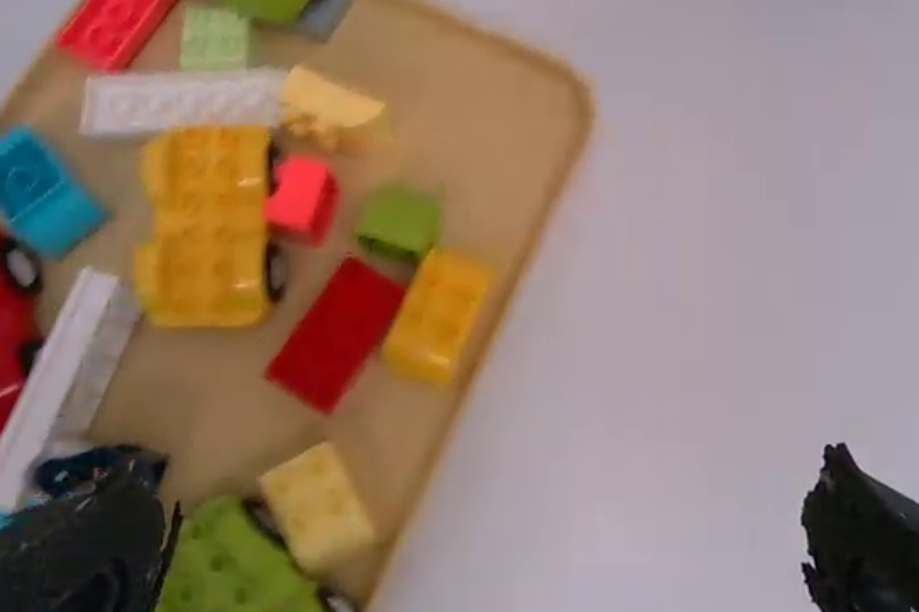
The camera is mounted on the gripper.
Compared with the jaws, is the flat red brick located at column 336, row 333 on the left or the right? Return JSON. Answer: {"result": "left"}
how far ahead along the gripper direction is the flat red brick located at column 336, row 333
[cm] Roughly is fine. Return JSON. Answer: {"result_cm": 18}
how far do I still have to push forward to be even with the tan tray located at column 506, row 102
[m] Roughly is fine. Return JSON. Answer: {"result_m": 0.27}
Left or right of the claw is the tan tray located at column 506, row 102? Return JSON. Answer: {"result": "right"}
